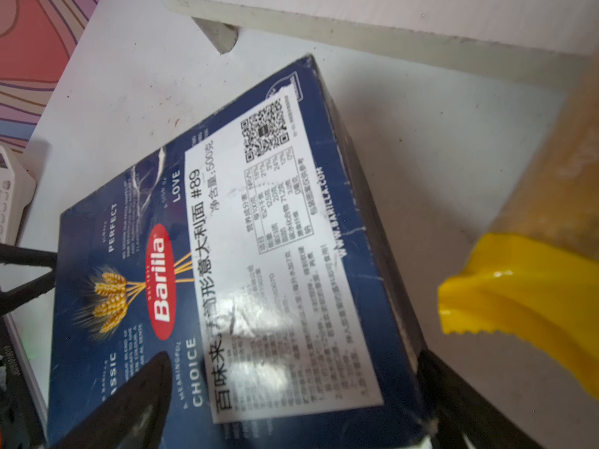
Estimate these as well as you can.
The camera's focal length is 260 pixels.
TCP move to the box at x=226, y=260 (L/R, U/D, F/B) = Left by 1.1 inches, then up by 1.0 inches, then forward by 1.1 inches.
tool tip to the white calculator along axis = 9.9 inches.
the white calculator horizontal offset from tool tip = Left by 14.7 inches.
